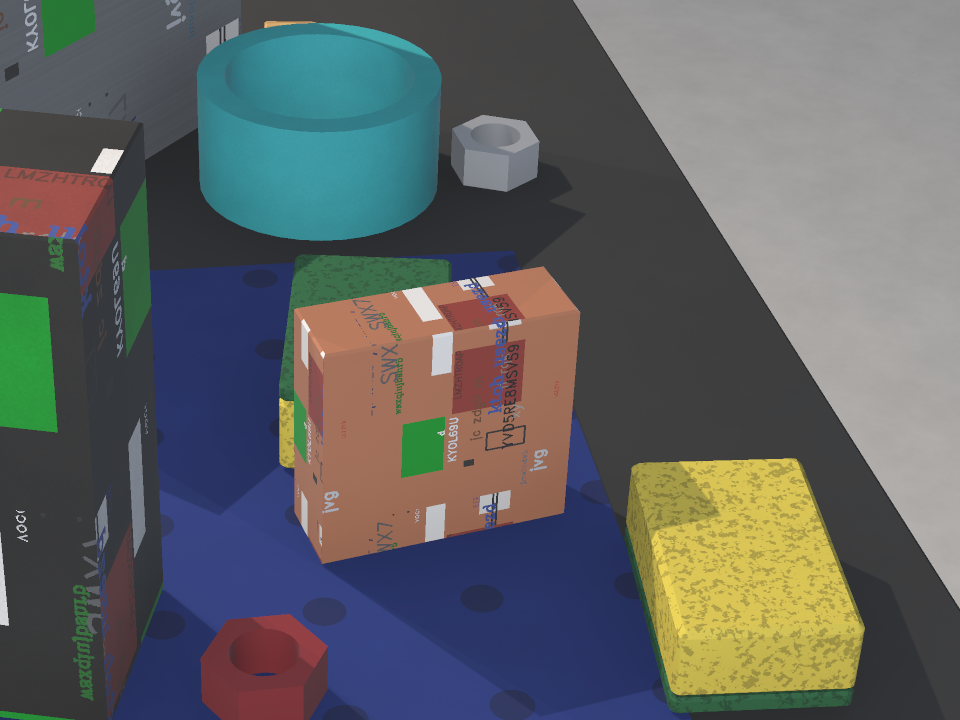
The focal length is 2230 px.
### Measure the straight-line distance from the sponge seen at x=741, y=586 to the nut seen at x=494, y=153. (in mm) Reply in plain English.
In the real scene, the sponge seen at x=741, y=586 and the nut seen at x=494, y=153 are separated by 301 mm, point to point.

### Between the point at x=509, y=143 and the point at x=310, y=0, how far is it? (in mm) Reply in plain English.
The real-world distance between the point at x=310, y=0 and the point at x=509, y=143 is approximately 180 mm.

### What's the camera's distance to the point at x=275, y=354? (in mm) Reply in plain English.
From the lens, the point at x=275, y=354 is about 808 mm away.

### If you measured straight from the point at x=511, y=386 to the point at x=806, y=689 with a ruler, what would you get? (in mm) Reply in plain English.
The point at x=511, y=386 and the point at x=806, y=689 sit about 130 mm from each other.

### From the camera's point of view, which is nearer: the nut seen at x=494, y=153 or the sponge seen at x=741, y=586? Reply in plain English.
In the depth comparison of the nut seen at x=494, y=153 and the sponge seen at x=741, y=586, the closer one is the sponge.

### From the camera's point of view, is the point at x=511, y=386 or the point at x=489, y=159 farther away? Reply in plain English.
When the point at x=489, y=159 and the point at x=511, y=386 are compared by camera distance, the farther is the point at x=489, y=159.

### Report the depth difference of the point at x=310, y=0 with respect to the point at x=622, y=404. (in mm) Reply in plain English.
The point at x=310, y=0 sits deeper in the scene than the point at x=622, y=404, by 273 mm.

